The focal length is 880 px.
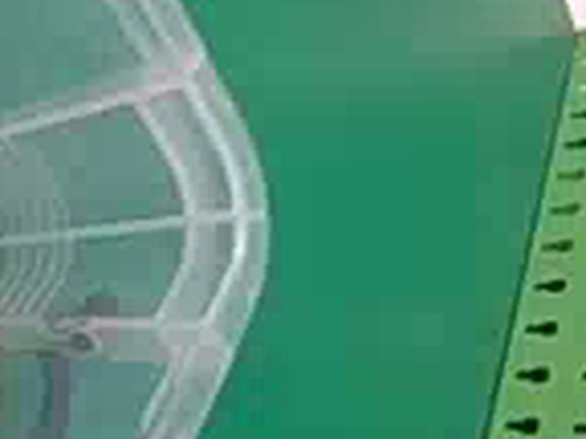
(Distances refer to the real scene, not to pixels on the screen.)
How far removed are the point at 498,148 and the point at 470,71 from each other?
8.2 cm

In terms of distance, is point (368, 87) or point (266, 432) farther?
point (368, 87)

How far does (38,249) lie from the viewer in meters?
0.25

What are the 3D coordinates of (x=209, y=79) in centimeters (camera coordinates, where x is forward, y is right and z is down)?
(21.3, -2.1, -3.4)

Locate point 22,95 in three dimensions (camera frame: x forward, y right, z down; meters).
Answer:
(0.225, -0.072, -0.033)

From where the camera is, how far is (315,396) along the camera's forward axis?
524 millimetres

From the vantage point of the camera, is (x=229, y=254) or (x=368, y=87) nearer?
(x=229, y=254)

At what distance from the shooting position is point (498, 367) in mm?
772

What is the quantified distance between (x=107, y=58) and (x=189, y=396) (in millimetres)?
82

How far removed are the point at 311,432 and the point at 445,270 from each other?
0.23 meters

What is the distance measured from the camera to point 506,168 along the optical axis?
845 mm

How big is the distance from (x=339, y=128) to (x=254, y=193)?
36.4cm

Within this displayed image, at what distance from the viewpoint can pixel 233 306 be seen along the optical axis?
0.698ft

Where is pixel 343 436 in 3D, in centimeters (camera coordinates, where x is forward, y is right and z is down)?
(54.6, 2.7, 13.0)

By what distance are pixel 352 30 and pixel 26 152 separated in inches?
16.00

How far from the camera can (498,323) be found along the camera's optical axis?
2.576 ft

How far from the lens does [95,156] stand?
228 millimetres

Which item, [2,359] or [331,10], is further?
[331,10]

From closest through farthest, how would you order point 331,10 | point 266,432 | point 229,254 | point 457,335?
point 229,254, point 266,432, point 331,10, point 457,335

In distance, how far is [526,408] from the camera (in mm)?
738

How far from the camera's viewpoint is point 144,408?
0.19 meters

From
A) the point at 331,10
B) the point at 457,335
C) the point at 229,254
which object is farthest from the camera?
the point at 457,335

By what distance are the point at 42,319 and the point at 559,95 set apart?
2.849ft
